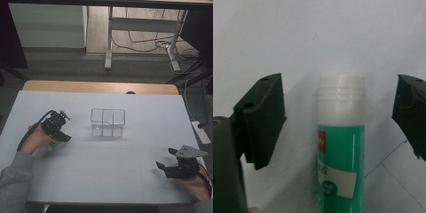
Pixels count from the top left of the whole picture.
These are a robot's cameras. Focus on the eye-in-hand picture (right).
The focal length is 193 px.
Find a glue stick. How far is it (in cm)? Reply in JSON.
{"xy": [341, 146], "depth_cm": 9.1}
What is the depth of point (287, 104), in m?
0.117
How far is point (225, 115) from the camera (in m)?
0.118
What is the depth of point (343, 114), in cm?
9.1
